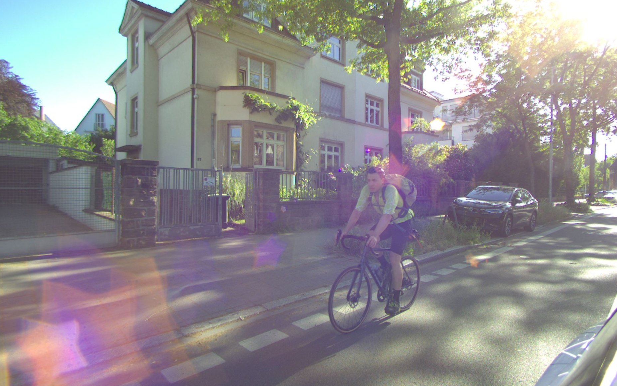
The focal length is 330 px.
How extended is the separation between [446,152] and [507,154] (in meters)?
10.5

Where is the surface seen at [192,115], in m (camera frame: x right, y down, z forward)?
(-4.62, -2.96, 13.09)

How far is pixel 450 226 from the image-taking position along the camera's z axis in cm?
997

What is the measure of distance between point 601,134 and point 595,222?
82.3 ft

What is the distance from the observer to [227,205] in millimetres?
11939

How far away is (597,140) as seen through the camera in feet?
106

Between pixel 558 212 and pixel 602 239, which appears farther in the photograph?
pixel 558 212

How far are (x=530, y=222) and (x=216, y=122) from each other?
1265cm

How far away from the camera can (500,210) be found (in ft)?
34.5

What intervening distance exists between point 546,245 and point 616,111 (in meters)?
32.0

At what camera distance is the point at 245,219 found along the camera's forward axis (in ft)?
34.0

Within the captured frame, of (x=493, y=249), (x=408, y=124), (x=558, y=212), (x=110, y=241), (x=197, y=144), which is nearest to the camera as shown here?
(x=110, y=241)

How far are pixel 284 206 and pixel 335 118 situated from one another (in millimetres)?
10155

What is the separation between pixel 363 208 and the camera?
396 cm

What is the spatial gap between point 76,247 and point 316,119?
1319 cm

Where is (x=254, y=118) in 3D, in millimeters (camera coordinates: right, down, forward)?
(-2195, -2920, 13442)

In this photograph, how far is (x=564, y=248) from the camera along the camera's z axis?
8.55m

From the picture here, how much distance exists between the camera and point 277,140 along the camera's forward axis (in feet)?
47.6

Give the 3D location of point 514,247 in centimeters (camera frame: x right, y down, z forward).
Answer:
(535, 137, 862)

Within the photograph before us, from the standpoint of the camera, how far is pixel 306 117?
611 inches

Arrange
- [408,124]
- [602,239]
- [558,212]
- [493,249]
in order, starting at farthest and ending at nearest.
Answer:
[408,124]
[558,212]
[602,239]
[493,249]

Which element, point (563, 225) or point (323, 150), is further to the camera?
point (323, 150)
